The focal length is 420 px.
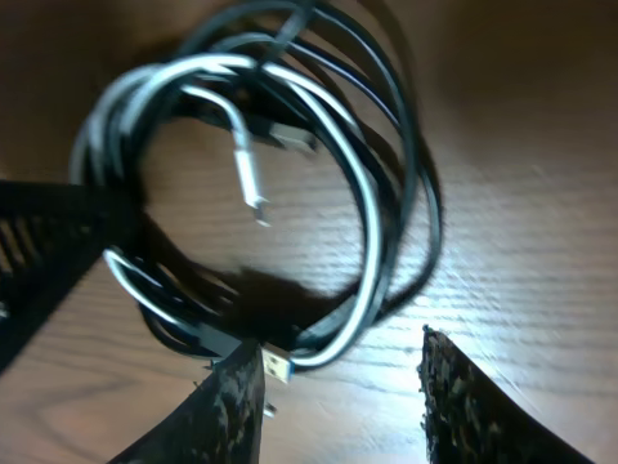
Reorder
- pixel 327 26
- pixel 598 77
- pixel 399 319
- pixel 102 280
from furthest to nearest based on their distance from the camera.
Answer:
1. pixel 102 280
2. pixel 399 319
3. pixel 327 26
4. pixel 598 77

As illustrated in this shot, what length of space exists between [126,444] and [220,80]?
0.220 m

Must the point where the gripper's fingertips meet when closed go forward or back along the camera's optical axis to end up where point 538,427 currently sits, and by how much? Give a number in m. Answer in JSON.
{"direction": "back", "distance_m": 0.034}

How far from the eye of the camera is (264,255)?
0.175m

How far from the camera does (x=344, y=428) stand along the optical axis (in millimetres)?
191

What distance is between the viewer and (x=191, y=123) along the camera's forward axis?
166 millimetres

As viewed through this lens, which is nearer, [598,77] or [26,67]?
[598,77]

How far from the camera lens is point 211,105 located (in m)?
0.157

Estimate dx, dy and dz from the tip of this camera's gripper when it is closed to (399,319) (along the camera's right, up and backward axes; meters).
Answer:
(0.031, 0.000, -0.068)

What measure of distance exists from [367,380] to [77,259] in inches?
4.88

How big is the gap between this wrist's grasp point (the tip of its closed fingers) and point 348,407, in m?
0.103

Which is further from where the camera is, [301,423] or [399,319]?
[301,423]

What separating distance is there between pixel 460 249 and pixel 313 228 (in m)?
0.055

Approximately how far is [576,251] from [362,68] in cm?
9.3

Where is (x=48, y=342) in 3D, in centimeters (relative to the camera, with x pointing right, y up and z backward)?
(-14.8, -6.3, -24.4)

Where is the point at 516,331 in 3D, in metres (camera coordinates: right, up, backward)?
(0.076, -0.037, -0.148)

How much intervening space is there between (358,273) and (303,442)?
0.319ft

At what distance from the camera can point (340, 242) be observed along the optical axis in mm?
161

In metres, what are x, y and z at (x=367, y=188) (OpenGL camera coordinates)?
(0.021, 0.015, -0.146)

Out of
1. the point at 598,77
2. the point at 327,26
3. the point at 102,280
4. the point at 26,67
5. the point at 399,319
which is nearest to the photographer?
the point at 598,77

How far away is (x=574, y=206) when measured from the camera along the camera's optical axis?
0.128m

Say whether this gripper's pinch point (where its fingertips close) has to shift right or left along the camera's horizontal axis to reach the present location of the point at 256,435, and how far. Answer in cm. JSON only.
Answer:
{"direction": "left", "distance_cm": 1.7}

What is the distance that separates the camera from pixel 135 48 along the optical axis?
0.537ft

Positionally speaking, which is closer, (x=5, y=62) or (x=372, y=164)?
(x=372, y=164)

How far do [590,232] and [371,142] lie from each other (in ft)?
0.254

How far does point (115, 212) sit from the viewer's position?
0.563 ft

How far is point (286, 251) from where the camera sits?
171mm
